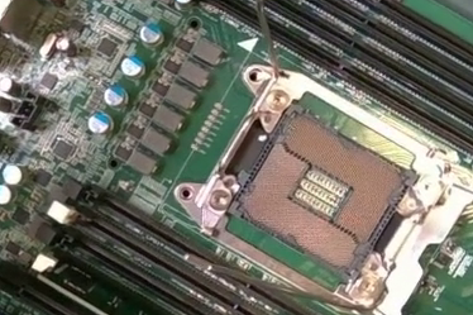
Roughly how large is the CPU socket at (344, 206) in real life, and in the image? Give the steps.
True span ≈ 8.7 cm
Opposite edges: (230, 140), (422, 252)
Apparent span = √((422 - 230)² + (252 - 140)²) = 222 px
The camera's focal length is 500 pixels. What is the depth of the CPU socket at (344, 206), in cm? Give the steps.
Distance = focal length × true span / apparent span = 500 × 8.7 / 222 = 19.6 cm
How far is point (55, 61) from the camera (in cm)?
20.9
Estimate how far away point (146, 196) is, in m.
0.21
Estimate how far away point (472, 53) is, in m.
0.20
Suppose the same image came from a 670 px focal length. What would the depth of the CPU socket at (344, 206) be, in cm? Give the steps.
Distance = focal length × true span / apparent span = 670 × 8.7 / 222 = 26.3 cm
